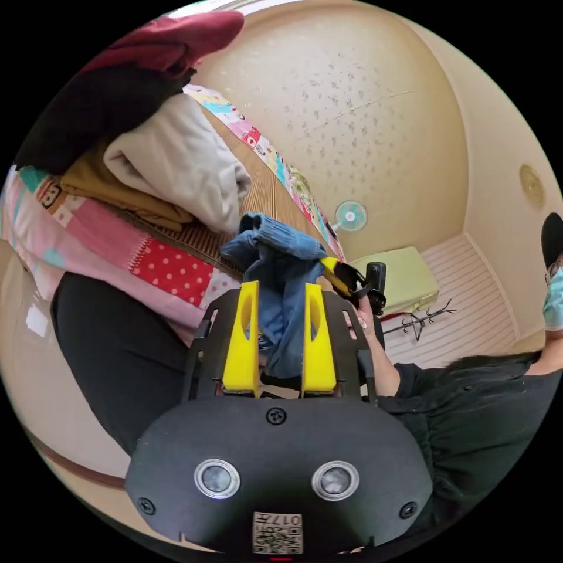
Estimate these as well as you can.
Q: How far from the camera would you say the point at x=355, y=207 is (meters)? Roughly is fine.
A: 1.53 m
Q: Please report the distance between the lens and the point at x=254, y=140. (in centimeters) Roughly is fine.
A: 85 cm
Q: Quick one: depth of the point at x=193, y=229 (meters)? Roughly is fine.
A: 0.26 m
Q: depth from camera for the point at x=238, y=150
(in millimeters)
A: 576 mm
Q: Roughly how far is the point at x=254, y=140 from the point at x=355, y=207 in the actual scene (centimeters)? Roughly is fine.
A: 118 cm
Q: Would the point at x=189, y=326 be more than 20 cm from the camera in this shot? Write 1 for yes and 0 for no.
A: 1
